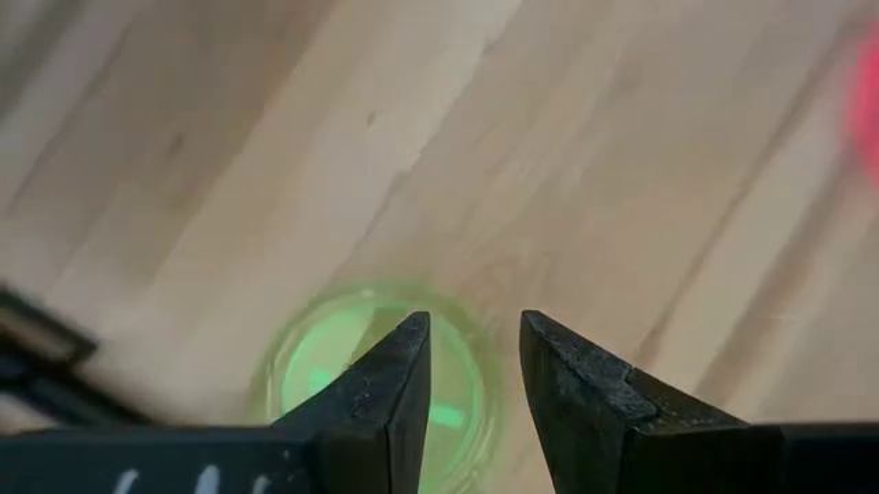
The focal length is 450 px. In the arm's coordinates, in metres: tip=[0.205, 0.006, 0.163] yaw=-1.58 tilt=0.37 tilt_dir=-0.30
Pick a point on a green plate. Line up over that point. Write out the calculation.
Green plate: pixel (346, 320)
Going straight down, the gripper lands at: (429, 284)
Offset right in the picture ≈ -0.052 m
Offset up in the picture ≈ -0.021 m
Picture right, in the arm's axes = (cos(yaw), sin(yaw)) = (cos(-1.58), sin(-1.58)) = (-0.009, -1.000)
Picture up, in the arm's axes = (-sin(yaw), cos(yaw)) = (1.000, -0.009)
Move = offset right × picture right + offset up × picture up = -0.052 × (-0.009, -1.000) + (-0.021) × (1.000, -0.009) = (-0.021, 0.052) m
Target = tip + move = (0.205, 0.006) + (-0.021, 0.052) = (0.184, 0.058) m
Distance to move = √((-0.021)² + 0.052²) = 0.056 m
Lined up to begin with (within 0.02 m)? 0.056 ≥ 0.02, so no
